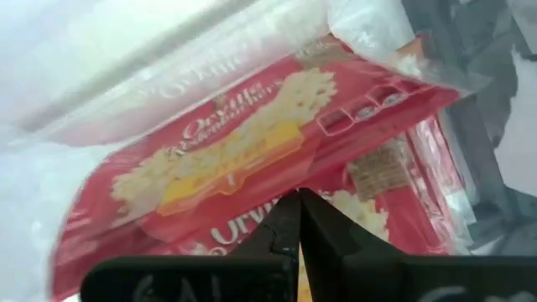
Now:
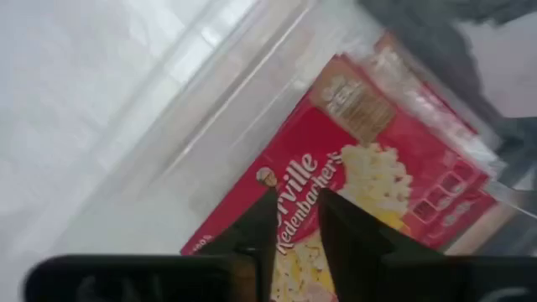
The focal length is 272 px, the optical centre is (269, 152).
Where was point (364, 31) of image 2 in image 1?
[399, 33]
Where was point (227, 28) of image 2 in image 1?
out of view
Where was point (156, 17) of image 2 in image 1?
out of view
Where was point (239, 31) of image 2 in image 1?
out of view
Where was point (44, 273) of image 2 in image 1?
on the gripper
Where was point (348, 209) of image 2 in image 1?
on the gripper
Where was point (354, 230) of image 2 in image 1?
on the gripper
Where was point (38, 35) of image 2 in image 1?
out of view
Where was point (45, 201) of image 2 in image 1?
out of view
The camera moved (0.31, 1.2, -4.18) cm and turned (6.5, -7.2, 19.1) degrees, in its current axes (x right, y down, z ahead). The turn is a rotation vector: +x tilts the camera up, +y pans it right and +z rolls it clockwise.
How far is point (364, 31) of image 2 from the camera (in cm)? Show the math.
In image 1: (399, 33)
Lens distortion: small
With the camera's turn undone = (399, 33) rotated by (-6.5, 7.2, -19.1) degrees = (392, 21)
Shift in x = 392 - 364 = 28 px
Pixels from centre = 392 - 269 = 123 px
Depth = (focal length · move right - pixels from centre · move ahead) / shift = (272 · 0.31 - 123 · (-4.18)) / 28 = (84.32 - (-514.14)) / 28 = 598.46 / 28 = 21.4 cm
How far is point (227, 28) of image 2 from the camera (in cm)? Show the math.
In image 1: out of view, so can't triangulate
Depth by eye ≈ 21.6 cm
